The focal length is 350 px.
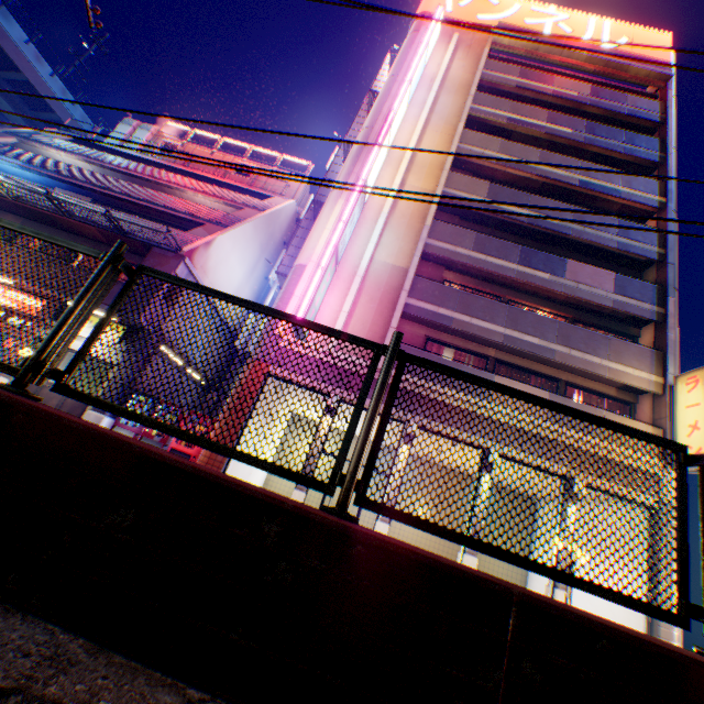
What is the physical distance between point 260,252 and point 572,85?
1982 centimetres

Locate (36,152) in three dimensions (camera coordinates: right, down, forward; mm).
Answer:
(-19711, -12487, 22016)

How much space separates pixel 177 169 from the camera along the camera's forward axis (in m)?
23.6

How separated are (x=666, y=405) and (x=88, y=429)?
16759 mm

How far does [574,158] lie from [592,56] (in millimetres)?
7957

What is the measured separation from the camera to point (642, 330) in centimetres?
1536

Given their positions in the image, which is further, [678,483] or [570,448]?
[570,448]

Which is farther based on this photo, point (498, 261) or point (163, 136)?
point (163, 136)

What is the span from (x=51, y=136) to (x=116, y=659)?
106 feet

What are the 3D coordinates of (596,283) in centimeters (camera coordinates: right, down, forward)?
(1024, -288, 1473)

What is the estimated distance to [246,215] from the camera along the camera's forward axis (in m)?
19.0

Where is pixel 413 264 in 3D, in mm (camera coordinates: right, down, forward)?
(2524, -3616, 14555)

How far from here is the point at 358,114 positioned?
2048 cm

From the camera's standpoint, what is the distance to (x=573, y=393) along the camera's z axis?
52.6ft

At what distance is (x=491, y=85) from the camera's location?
20.1 m

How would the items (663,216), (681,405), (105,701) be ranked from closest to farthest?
(105,701) → (681,405) → (663,216)

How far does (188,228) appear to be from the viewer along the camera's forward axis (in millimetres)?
17922

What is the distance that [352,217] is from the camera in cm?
1400

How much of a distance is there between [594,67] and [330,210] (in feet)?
60.9

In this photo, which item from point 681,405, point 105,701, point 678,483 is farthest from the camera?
point 681,405

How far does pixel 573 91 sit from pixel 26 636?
27335mm

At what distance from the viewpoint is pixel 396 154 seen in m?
17.3
